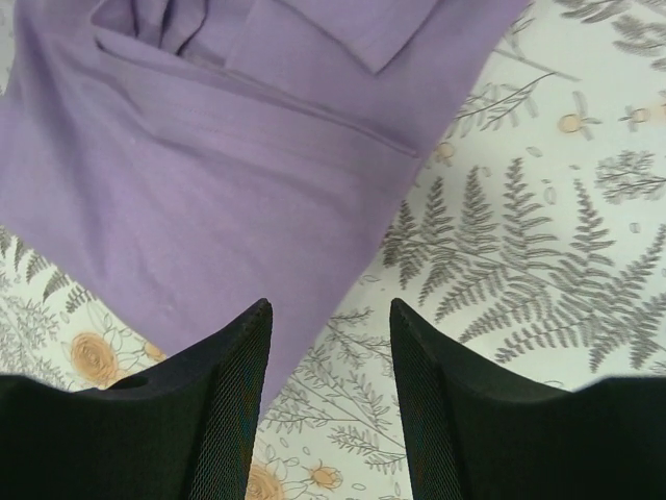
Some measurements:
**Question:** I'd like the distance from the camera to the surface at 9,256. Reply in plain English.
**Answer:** The surface at 9,256 appears at a camera distance of 29.2 cm.

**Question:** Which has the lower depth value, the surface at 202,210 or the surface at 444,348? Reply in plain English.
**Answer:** Checking the surface at 202,210 against the surface at 444,348, the one with less depth is the surface at 444,348.

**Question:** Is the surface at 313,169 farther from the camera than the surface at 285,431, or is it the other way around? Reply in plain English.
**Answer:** Checking the surface at 313,169 against the surface at 285,431, the farther from the camera turns out to be the surface at 285,431.

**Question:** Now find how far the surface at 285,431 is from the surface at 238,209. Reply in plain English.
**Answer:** Measured point to point, the surface at 238,209 and the surface at 285,431 are 14.4 cm apart.

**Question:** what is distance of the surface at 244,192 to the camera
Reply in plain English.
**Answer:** In camera coordinates, the surface at 244,192 has a depth of 23.4 cm.

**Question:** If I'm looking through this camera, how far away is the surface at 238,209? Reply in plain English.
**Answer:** From the look of it, the surface at 238,209 is 23.7 cm from the camera.

